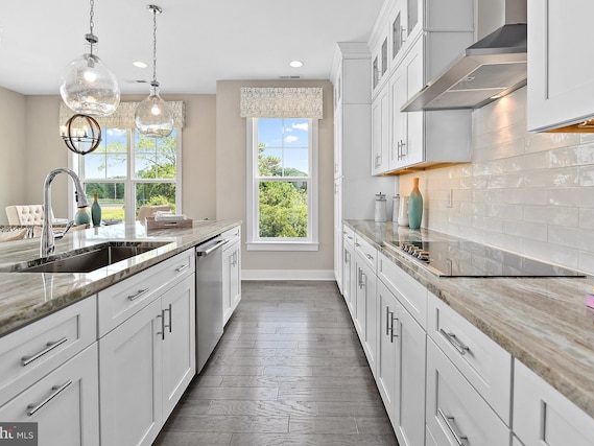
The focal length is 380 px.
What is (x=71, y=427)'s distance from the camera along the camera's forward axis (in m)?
1.07

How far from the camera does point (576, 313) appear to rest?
876 millimetres

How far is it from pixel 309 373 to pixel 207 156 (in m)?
4.52

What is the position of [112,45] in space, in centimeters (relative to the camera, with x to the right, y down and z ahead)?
(-211, -203, 440)

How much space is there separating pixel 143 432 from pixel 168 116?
2.65 meters

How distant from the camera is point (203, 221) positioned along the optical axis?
386 cm

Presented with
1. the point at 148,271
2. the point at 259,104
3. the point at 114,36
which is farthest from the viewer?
the point at 259,104

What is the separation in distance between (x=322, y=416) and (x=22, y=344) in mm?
1604

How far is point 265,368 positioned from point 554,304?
205cm

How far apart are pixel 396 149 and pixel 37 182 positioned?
604cm

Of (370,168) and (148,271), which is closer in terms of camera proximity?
(148,271)

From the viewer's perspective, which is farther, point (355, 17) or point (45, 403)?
point (355, 17)

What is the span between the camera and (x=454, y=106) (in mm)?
2290

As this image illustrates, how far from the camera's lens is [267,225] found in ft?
18.7

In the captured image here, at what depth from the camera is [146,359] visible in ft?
5.22

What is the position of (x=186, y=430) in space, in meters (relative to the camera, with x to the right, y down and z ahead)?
(-0.56, 1.05, 1.93)

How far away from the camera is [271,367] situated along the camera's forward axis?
2.65 metres

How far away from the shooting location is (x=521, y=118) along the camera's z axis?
1815 millimetres

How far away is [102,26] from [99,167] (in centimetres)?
299

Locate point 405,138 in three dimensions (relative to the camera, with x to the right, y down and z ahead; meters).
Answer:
(0.80, -0.62, 2.82)

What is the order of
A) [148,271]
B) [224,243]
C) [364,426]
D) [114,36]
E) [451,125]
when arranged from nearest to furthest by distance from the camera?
[148,271] → [364,426] → [451,125] → [224,243] → [114,36]

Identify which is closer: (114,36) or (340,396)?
(340,396)

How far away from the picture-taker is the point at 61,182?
249 inches
